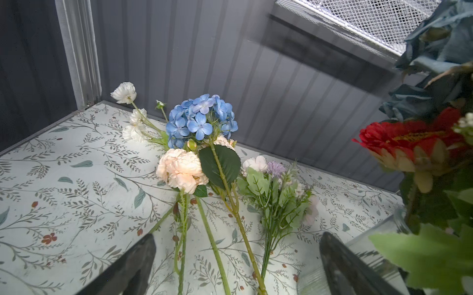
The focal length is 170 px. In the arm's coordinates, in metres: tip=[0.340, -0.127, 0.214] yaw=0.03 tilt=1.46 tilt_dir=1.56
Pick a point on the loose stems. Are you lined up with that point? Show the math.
Loose stems: at (213, 245)
Where the gripper would land if lowered vertically: below the image
Error right in the image ≈ 0.028 m
Error up in the image ≈ 0.097 m
Image right, in the arm's axes = (cos(yaw), sin(yaw)) = (cos(0.03), sin(0.03)) = (1.000, 0.030)
Image up, in the arm's axes = (-sin(yaw), cos(yaw)) = (-0.030, 1.000)
Move = error right × image right + error up × image up = 0.028 × (1.000, 0.030) + 0.097 × (-0.030, 1.000) = (0.025, 0.098) m
Goal = tip + move = (0.340, -0.127) + (0.025, 0.098) = (0.365, -0.029) m
Length of the move = √(0.025² + 0.098²) = 0.101 m
Lined up (within 0.02 m)? 0.101 ≥ 0.02, so no
